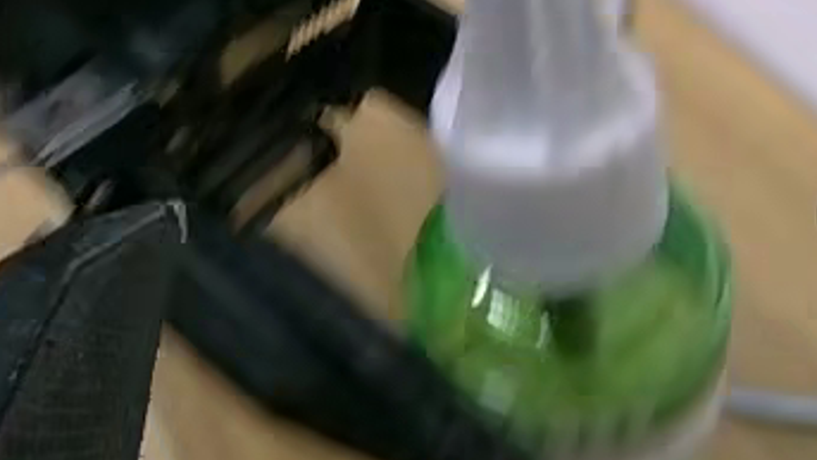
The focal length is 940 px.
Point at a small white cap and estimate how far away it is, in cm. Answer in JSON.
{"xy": [546, 106], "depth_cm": 9.7}
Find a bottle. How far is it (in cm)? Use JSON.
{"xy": [587, 306], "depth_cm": 11.8}
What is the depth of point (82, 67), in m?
0.137
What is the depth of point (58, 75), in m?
0.138
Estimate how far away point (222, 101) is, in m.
0.147
